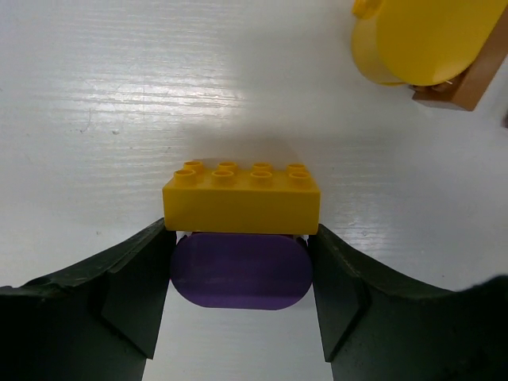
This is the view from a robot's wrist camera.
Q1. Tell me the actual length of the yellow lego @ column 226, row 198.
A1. I'd guess 2.5in.

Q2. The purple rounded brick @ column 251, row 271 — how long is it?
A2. Best guess, 2.3in.

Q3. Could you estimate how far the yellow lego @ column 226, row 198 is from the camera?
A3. Looks like 4.9in.

